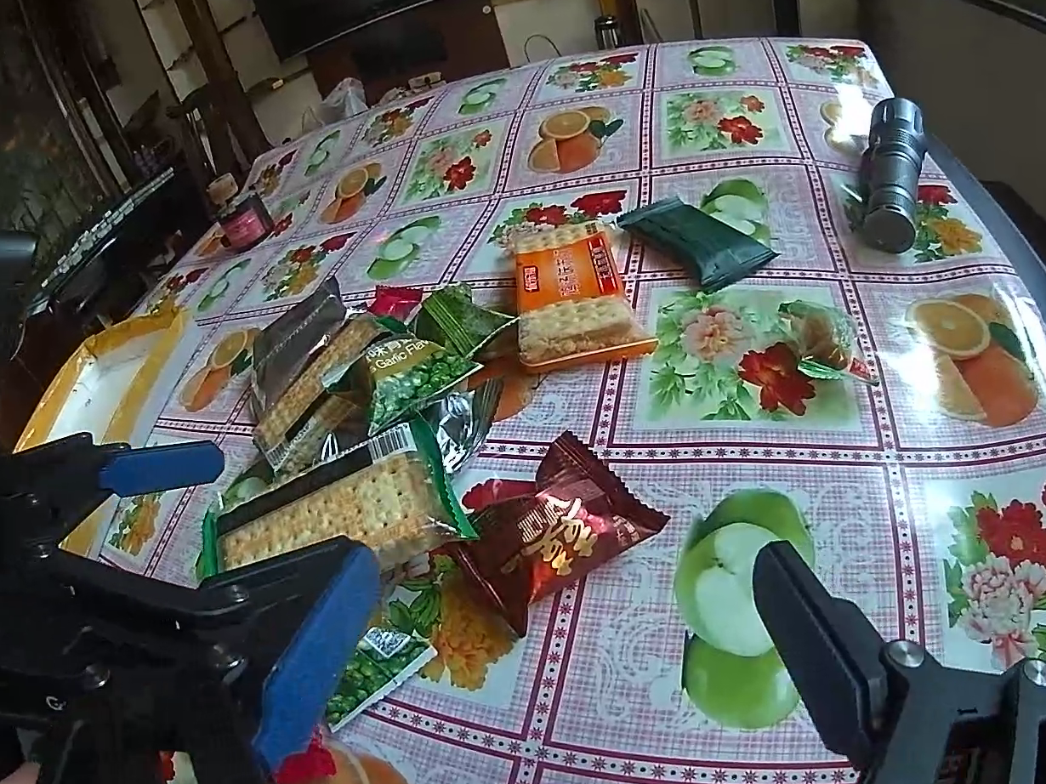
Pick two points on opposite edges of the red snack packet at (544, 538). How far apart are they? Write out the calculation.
True size ≈ 6.1 cm
Edge pixels: (483, 591), (617, 477)
Size in the image = √((617 − 483)² + (591 − 477)²) = 176 px
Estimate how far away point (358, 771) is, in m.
0.14
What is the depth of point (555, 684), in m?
0.15
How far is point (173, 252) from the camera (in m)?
1.53
